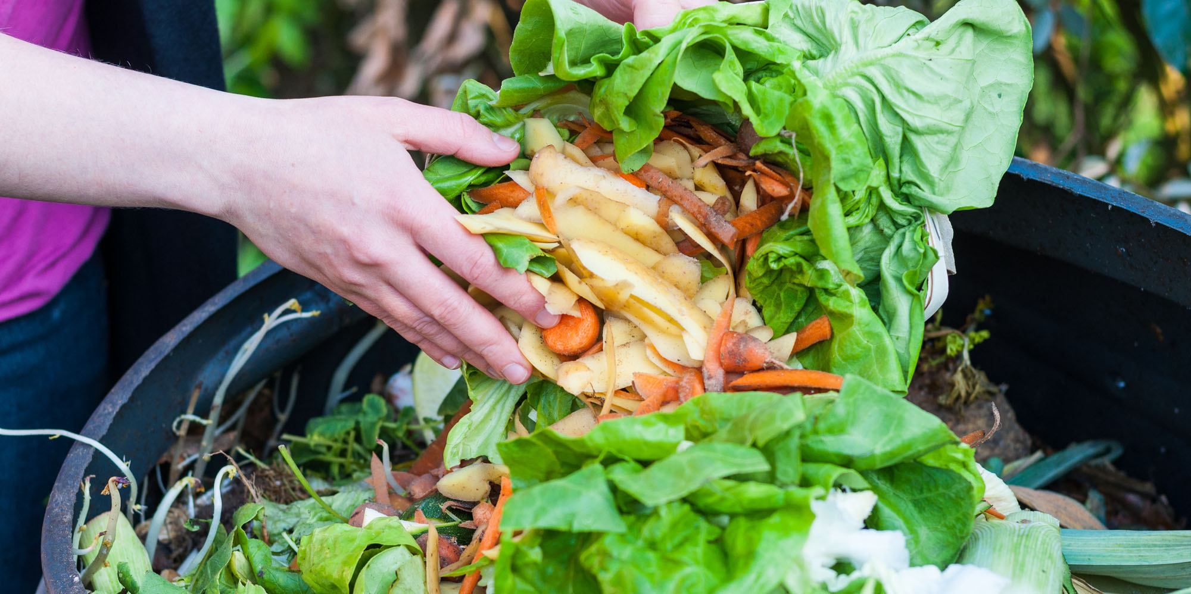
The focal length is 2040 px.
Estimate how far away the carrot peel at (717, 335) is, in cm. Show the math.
Endpoints: (731, 293), (718, 392)
Real size ≈ 5.0 cm
Apparent size = √((731 - 718)² + (392 - 293)²) = 100 px
Distance from the camera = focal length × real size / apparent size = 2040 × 5.0 / 100 = 102.0 cm
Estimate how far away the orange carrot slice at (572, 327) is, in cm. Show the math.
Endpoints: (550, 349), (595, 309)
Real size ≈ 3.1 cm
Apparent size = √((595 - 550)² + (349 - 309)²) = 60 px
Distance from the camera = focal length × real size / apparent size = 2040 × 3.1 / 60 = 105.4 cm
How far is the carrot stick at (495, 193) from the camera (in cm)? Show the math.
Endpoints: (470, 189), (529, 195)
Real size ≈ 3.1 cm
Apparent size = √((529 - 470)² + (195 - 189)²) = 59 px
Distance from the camera = focal length × real size / apparent size = 2040 × 3.1 / 59 = 107.2 cm
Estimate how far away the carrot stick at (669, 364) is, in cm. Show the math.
Endpoints: (644, 344), (686, 371)
Real size ≈ 2.5 cm
Apparent size = √((686 - 644)² + (371 - 344)²) = 50 px
Distance from the camera = focal length × real size / apparent size = 2040 × 2.5 / 50 = 102.0 cm
